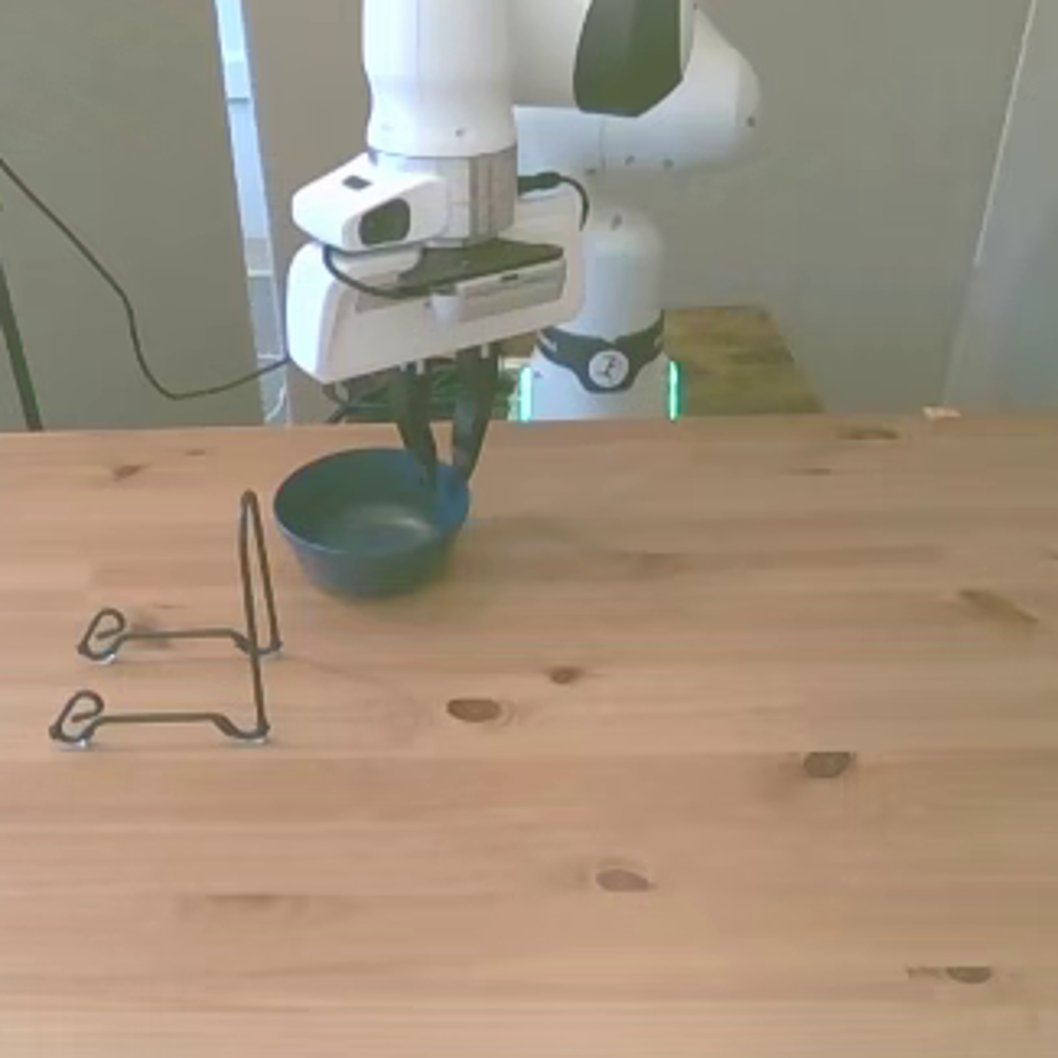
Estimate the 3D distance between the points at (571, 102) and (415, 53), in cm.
12.6
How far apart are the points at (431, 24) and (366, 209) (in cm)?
10.1
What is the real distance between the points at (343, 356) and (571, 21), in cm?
22.8
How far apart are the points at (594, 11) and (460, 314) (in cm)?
18.5
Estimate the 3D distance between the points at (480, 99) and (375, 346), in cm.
15.1
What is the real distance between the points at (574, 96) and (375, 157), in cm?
12.9
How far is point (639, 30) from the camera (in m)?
0.711
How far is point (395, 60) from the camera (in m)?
0.678
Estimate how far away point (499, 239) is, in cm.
76.4
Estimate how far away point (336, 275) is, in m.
0.708
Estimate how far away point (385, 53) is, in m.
0.680
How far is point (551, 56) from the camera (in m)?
0.732
